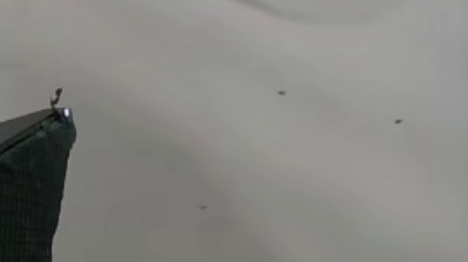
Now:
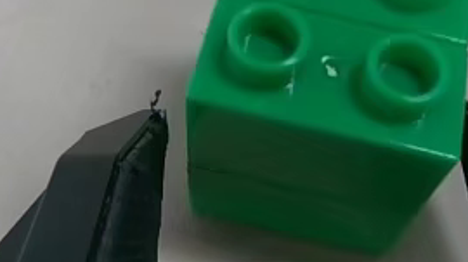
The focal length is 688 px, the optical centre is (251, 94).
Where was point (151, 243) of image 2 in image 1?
on the gripper
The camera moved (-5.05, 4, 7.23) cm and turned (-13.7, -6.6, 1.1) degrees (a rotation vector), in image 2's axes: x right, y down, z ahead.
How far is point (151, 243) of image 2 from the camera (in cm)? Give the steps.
In image 1: it moves with the camera, so can't triangulate
Depth by eye ≈ 9.5 cm
